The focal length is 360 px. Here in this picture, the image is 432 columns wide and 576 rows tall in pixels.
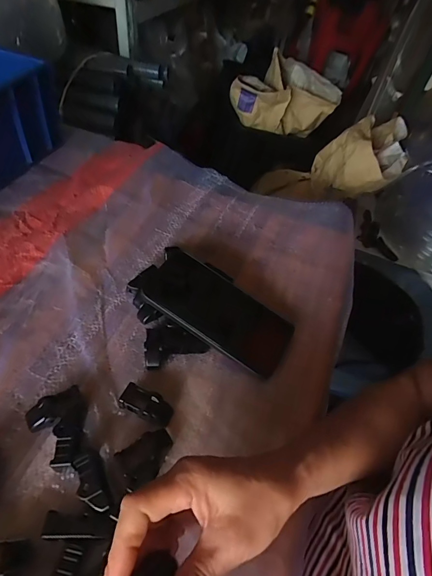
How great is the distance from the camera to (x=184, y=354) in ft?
1.27

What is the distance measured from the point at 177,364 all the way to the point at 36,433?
143 millimetres

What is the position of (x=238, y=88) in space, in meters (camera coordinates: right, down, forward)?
(0.064, -0.558, 1.004)

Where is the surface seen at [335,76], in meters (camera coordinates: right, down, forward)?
(0.790, -1.400, 2.373)

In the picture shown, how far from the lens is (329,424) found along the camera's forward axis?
1.008 ft

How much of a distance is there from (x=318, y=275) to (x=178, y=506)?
0.34m

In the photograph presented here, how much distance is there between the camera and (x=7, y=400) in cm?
33.7

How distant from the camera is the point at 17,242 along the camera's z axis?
0.46 meters

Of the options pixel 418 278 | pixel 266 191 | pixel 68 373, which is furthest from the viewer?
pixel 266 191

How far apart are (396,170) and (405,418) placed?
30.08 inches

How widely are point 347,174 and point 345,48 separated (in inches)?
68.48

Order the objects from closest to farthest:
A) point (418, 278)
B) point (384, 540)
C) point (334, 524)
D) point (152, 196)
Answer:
point (384, 540)
point (334, 524)
point (152, 196)
point (418, 278)

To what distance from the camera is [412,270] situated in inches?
34.76

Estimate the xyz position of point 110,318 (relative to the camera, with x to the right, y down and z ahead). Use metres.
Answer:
(-0.119, 0.035, 0.406)

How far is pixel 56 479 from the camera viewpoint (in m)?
0.30

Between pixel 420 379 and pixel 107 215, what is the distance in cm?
43.2

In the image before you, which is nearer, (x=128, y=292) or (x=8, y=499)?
(x=8, y=499)

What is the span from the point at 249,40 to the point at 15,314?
65.63 inches

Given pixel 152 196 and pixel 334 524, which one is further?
pixel 152 196

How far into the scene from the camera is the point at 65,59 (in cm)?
77.2

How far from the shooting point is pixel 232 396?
0.36 m

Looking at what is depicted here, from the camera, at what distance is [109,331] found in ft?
1.30

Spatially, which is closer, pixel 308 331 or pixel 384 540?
pixel 384 540
